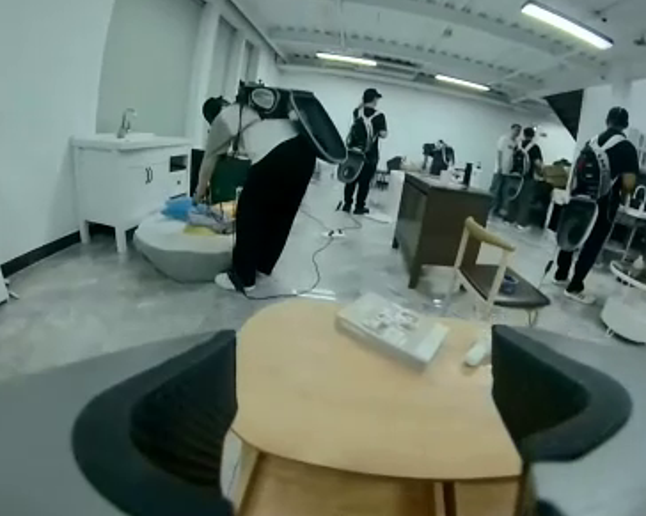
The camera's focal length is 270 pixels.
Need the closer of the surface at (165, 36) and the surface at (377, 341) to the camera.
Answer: The surface at (377, 341).
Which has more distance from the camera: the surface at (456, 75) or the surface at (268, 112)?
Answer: The surface at (456, 75).
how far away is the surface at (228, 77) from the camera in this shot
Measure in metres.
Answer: 3.68m.
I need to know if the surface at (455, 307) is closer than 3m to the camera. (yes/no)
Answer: Yes.
